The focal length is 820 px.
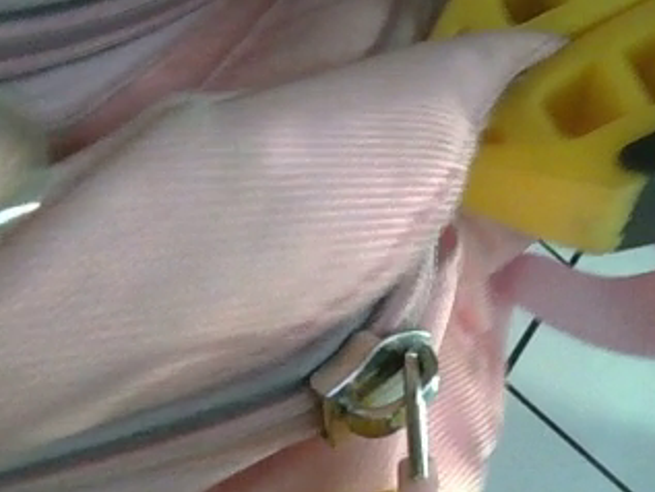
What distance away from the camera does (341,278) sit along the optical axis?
3.84 inches

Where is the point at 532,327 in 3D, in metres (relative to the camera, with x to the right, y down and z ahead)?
(0.095, 0.038, 0.371)

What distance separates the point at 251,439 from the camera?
0.321ft

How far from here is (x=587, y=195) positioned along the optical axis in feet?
0.39

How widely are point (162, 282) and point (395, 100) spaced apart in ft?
0.12

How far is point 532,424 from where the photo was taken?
33.3 centimetres

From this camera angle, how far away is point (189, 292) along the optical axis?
0.297 ft

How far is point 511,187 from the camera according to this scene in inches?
5.09

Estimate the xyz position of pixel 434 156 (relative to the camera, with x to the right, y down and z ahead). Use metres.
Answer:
(0.014, -0.011, 0.103)

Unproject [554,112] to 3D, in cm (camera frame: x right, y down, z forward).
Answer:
(3.6, -2.1, 12.5)

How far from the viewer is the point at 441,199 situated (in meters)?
0.10

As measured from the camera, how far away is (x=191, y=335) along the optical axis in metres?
0.09

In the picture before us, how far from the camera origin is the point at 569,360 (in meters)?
0.37
